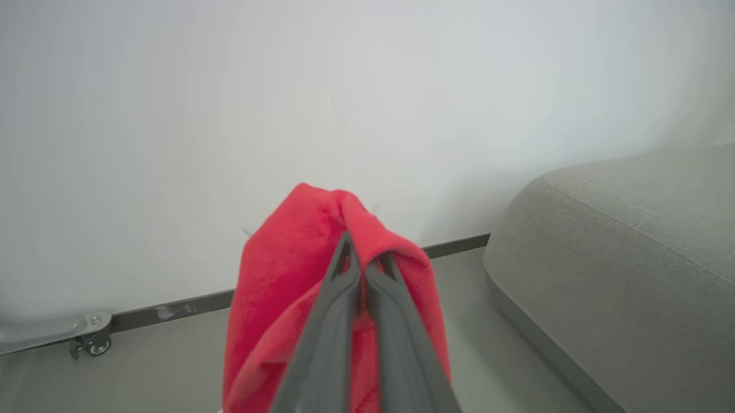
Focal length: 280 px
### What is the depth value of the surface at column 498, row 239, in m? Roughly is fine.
0.57 m.

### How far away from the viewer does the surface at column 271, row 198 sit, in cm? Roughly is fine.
56 cm.

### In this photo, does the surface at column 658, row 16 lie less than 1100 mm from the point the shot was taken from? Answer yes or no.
Yes.

